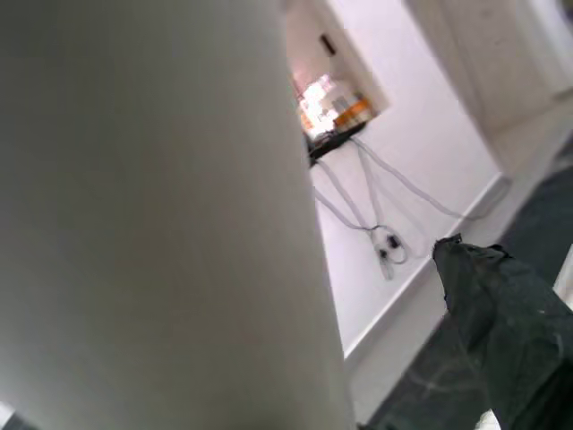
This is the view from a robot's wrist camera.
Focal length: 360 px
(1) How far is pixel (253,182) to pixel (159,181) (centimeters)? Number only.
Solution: 1.8
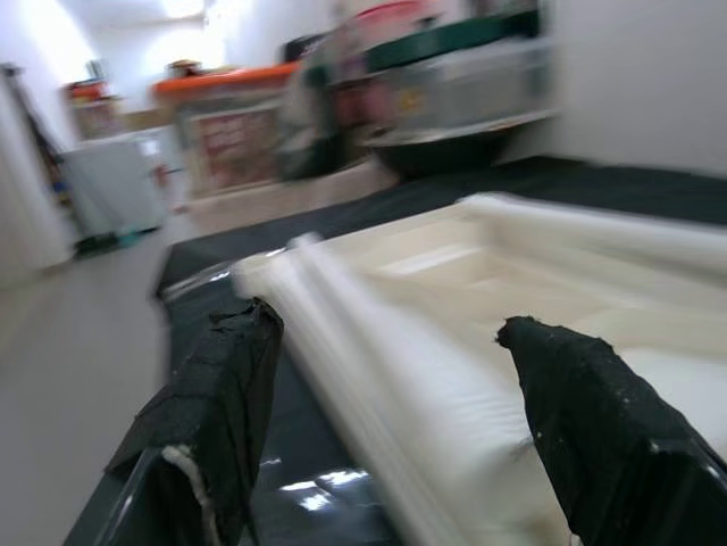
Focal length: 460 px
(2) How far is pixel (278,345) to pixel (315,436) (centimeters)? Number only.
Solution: 25.4
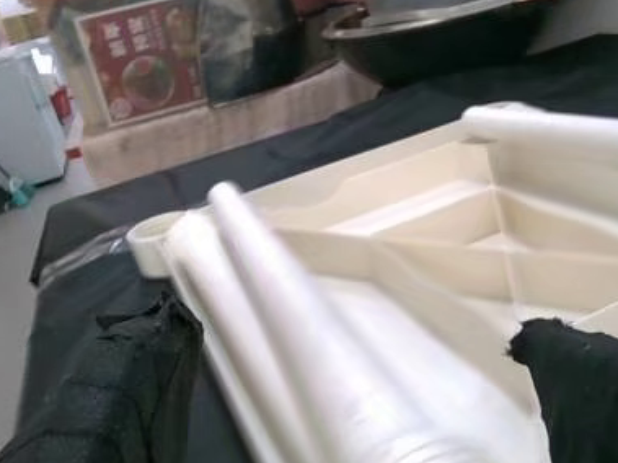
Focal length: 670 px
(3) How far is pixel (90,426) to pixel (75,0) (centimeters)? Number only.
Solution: 118.4
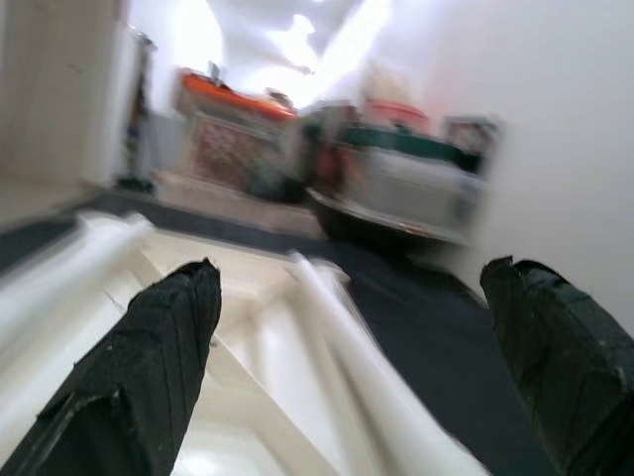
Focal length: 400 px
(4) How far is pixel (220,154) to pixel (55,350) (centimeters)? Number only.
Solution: 98.9
